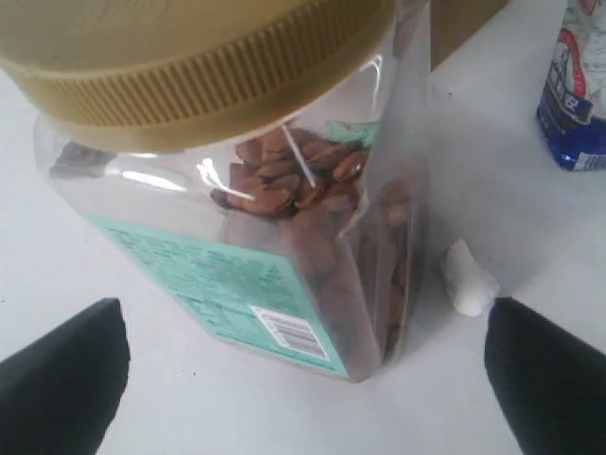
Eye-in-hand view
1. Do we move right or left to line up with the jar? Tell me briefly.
Left, judging by the image.
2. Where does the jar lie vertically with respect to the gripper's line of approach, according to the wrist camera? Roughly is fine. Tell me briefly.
57 millimetres up in the tool frame.
